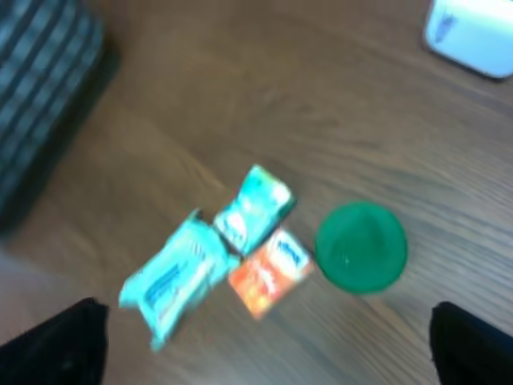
If every pixel's y is replaced by the image height minus y, which side of the green-lidded jar does the small teal packet at [255, 199] land on, left or right?
Answer: left
If a sheet were pulled sideways across the picture so it covered the green-lidded jar before the white scanner, which side would it come from, right or left?
Answer: left
Which side of the frame, left or right, holds the white scanner?
Answer: right
Dragging a cursor across the photo from the left edge to the right edge, which would it pass first, the teal wipes pack or the orange packet at [273, 275]?
Answer: the teal wipes pack
Which would survive longer if the image were gradually cropped from the right: the small teal packet at [255, 199] or the teal wipes pack?
Answer: the teal wipes pack
